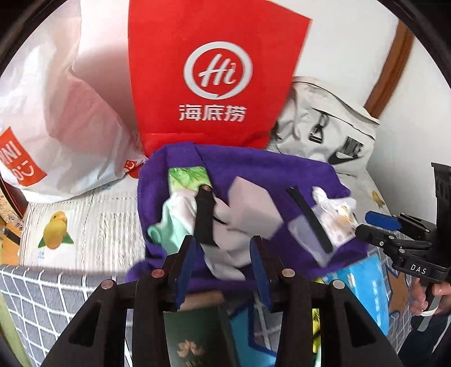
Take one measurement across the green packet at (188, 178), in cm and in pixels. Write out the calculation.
True size ≈ 5.4 cm
Edge pixels: (168, 181), (208, 176)
Size in pixels = √((208 − 168)² + (181 − 176)²) = 40 px
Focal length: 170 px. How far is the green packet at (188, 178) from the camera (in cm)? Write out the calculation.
Distance = focal length × true size ÷ size in pixels = 170 × 5.4 ÷ 40 = 23.0 cm
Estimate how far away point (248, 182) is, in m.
0.232
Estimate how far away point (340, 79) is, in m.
0.327
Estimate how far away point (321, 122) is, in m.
0.275
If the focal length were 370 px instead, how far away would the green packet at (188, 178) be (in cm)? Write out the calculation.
Distance = focal length × true size ÷ size in pixels = 370 × 5.4 ÷ 40 = 50.0 cm
